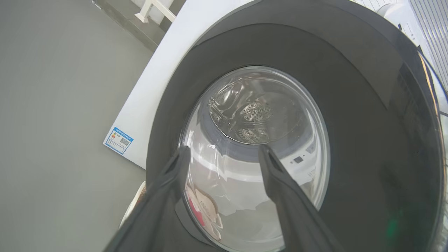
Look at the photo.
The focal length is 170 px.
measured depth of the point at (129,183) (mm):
592
